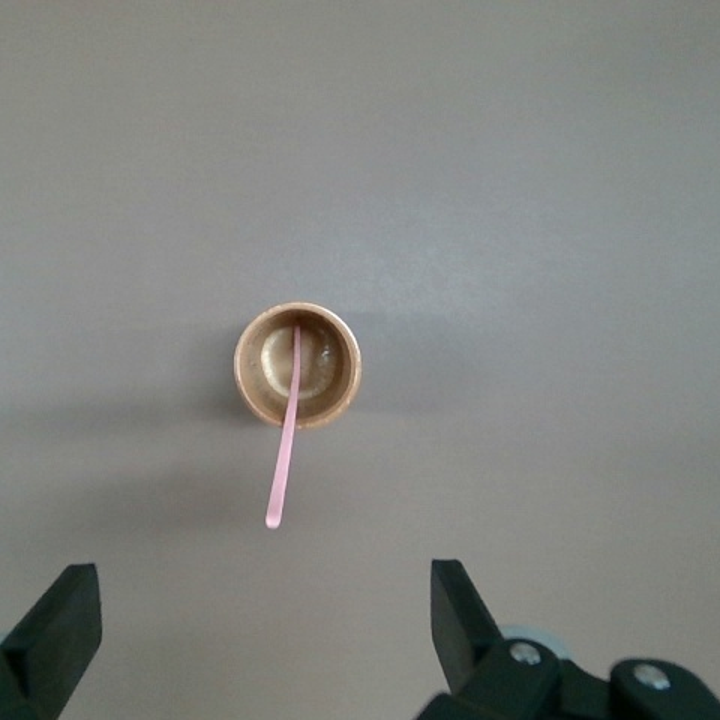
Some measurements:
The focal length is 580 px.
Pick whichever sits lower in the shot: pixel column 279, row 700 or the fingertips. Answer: pixel column 279, row 700
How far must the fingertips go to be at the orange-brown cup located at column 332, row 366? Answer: 12 inches
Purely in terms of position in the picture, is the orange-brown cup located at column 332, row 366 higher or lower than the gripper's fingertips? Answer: higher
